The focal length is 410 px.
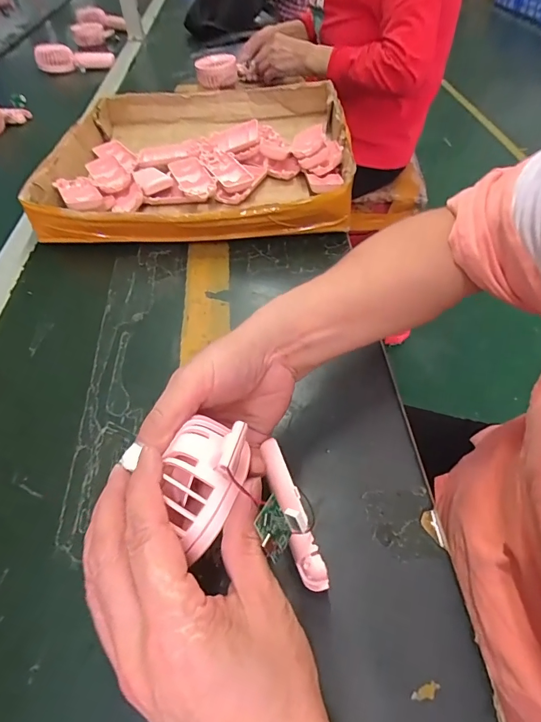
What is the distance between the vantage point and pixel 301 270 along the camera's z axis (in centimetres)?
47.8

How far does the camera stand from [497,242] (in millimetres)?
293

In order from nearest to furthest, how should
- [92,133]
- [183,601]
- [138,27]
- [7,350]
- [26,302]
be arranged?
[183,601] → [7,350] → [26,302] → [92,133] → [138,27]

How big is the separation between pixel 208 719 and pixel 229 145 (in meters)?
0.68

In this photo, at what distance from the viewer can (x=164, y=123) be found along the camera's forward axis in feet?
2.43

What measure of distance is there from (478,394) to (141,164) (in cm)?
104.2

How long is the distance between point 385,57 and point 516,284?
63.2cm

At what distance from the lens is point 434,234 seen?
325mm

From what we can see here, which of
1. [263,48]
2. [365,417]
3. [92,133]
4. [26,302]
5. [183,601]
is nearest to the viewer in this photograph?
[183,601]

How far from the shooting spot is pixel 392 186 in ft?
3.21

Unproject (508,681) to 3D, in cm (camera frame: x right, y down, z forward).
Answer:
(16.9, 22.8, 29.1)

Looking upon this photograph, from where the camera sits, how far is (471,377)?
1.16 m

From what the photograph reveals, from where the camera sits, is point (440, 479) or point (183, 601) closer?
point (183, 601)

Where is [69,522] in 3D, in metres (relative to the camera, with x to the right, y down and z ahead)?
(-0.149, 0.120, 0.304)

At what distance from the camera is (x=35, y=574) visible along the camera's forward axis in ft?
0.93

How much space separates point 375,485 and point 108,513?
7.57 inches

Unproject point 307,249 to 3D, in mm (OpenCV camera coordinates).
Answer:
(45, -137, 504)

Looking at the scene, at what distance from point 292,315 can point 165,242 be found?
299 mm

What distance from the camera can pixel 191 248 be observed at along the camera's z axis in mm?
514

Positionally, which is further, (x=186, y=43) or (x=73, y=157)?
(x=186, y=43)

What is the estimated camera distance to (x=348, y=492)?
1.005 feet

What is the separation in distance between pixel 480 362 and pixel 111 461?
3.535 ft

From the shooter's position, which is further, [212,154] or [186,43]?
[186,43]
